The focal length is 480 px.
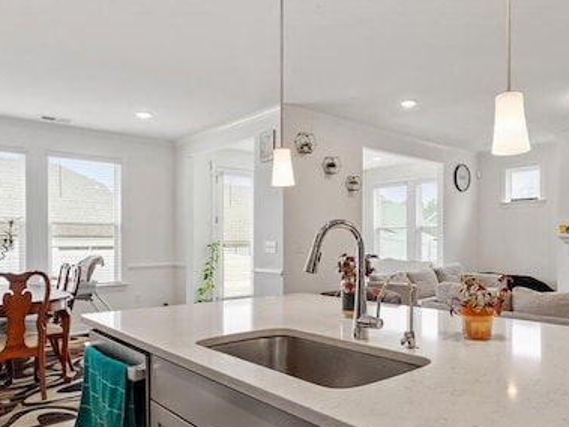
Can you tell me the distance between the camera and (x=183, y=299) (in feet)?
22.9

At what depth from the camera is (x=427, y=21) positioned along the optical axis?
3.08m

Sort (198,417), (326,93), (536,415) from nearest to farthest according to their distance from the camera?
(536,415) < (198,417) < (326,93)

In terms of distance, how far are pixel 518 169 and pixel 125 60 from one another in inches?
226

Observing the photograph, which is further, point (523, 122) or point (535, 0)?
point (535, 0)

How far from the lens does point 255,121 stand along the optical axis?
5.55m

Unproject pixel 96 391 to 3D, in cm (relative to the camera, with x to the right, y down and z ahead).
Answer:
(-72, 70, 197)

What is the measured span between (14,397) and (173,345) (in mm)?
3003

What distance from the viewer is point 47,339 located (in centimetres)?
411

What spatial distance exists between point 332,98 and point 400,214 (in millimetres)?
4106

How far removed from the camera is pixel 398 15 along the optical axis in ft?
9.93

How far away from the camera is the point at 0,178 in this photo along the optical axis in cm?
596

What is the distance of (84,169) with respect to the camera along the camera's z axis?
651cm

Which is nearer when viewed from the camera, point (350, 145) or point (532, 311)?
point (532, 311)

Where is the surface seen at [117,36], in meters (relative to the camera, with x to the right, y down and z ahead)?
(-1.11, -1.20, 3.56)

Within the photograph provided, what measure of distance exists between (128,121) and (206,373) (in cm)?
513

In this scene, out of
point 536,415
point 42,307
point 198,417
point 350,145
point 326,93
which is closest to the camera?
point 536,415

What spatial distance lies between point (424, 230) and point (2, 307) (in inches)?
241

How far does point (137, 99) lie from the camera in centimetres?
508

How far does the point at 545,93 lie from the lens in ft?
14.4

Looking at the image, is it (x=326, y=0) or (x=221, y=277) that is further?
(x=221, y=277)

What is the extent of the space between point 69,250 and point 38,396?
107 inches

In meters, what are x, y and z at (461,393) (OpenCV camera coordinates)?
(0.40, 0.41, 1.02)
